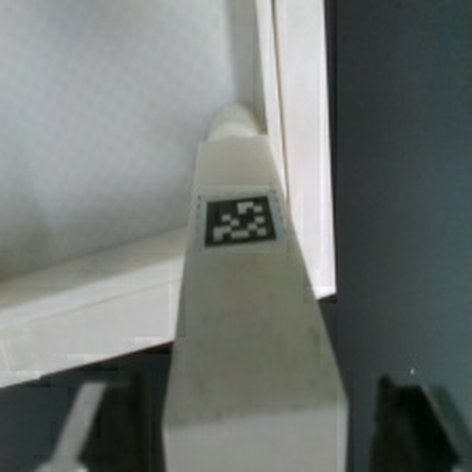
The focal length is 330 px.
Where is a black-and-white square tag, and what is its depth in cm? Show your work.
Location: (247, 218)
Edge pixels: (207, 224), (272, 217)
Apparent size = sqrt((272 - 207)^2 + (224 - 217)^2) = 65 px
Physical size: about 1.9 cm
Distance = focal length * physical size / apparent size = 330 * 1.9 / 65 = 9.6 cm
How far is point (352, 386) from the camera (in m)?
0.228
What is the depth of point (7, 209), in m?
0.200
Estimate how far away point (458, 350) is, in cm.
22.1
